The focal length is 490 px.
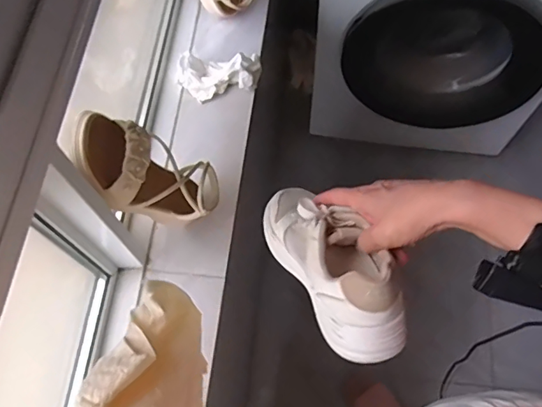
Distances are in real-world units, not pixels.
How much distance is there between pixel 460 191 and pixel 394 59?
2.841 ft

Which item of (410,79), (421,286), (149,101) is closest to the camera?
(149,101)

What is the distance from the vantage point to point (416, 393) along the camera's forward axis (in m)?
1.357

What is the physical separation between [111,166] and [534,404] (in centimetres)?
51.2

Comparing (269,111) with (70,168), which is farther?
(269,111)

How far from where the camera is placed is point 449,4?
103.5 cm

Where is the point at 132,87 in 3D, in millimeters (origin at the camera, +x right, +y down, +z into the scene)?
(-257, -216, 905)

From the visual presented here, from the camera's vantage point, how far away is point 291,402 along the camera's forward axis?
1396 millimetres

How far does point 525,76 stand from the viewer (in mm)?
1136

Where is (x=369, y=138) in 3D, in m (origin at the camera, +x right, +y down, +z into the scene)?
(0.302, -0.198, 1.497)

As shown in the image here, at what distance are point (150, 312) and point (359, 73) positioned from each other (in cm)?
98.6

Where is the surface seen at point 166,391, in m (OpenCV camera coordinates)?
(-0.080, 0.143, 0.372)

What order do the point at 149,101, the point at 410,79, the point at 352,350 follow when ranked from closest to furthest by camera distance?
the point at 352,350
the point at 149,101
the point at 410,79

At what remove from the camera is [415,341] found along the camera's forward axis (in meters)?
1.363

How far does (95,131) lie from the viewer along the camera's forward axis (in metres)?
0.585

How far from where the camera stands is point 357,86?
127.0 centimetres

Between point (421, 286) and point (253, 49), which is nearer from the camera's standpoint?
point (253, 49)

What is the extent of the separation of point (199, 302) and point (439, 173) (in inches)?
39.12

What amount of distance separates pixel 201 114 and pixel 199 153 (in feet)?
0.232

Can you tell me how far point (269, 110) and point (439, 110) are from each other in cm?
49.4

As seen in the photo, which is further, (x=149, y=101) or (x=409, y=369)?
(x=409, y=369)

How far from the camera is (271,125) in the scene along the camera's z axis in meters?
1.497

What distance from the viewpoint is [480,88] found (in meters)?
1.195
